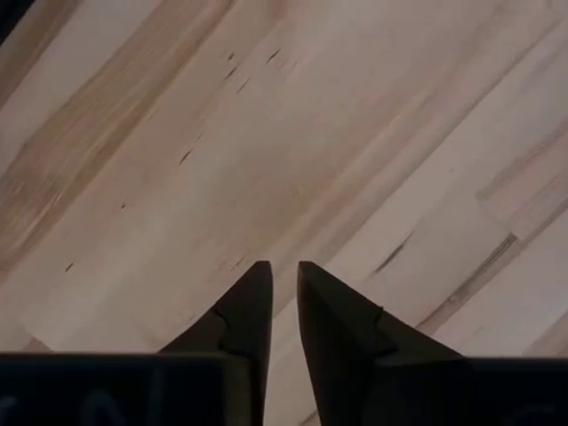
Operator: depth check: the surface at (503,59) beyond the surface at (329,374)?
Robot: Yes
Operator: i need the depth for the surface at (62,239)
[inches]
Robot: 7.2 inches
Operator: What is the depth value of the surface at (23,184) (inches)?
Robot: 7.0 inches
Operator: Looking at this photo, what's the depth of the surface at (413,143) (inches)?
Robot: 7.6 inches
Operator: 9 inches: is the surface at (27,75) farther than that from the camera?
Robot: No
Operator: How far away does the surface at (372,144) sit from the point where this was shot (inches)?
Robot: 7.5 inches
